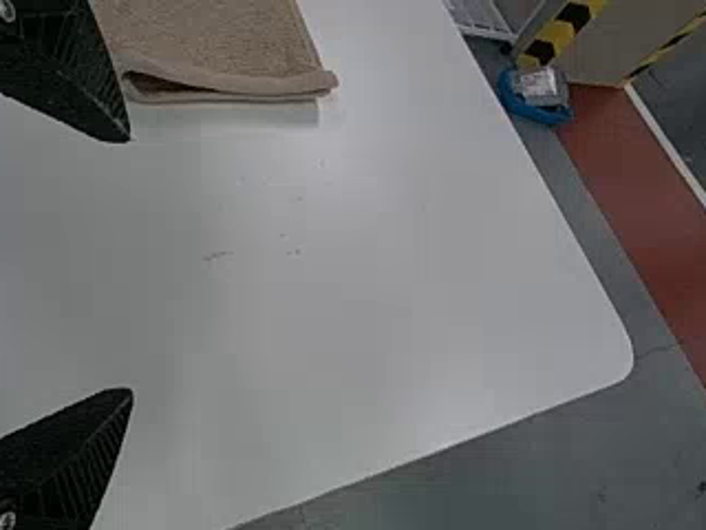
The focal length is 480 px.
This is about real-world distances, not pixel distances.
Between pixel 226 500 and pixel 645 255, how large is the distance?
2.22 meters

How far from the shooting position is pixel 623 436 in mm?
1511

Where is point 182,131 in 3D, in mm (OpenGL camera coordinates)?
(-112, 87, -305)

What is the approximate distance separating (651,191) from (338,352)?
2.52 meters

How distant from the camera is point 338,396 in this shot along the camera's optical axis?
0.890 ft

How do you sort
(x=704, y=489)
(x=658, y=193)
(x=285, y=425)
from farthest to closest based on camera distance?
(x=658, y=193)
(x=704, y=489)
(x=285, y=425)

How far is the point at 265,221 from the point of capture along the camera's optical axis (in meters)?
0.30

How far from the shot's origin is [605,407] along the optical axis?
153.3cm

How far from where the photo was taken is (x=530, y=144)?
204.9 centimetres

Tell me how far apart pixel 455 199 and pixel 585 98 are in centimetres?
249.1

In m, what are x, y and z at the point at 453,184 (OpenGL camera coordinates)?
(0.082, 0.066, -0.399)

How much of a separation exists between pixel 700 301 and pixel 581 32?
125.0 cm

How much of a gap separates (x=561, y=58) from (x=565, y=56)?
0.064ft

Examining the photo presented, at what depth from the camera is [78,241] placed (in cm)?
24.4

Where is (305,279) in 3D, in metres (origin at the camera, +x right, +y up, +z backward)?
(-0.030, -0.009, -0.297)

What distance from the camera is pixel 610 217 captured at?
80.85 inches

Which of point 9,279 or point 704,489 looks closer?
point 9,279

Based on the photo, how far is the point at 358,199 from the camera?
0.35 m

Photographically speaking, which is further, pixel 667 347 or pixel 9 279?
pixel 667 347

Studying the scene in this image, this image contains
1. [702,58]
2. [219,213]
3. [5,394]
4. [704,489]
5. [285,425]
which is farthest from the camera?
[702,58]

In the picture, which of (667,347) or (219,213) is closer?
(219,213)

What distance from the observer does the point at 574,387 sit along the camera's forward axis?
355mm

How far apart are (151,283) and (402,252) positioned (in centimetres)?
17.0
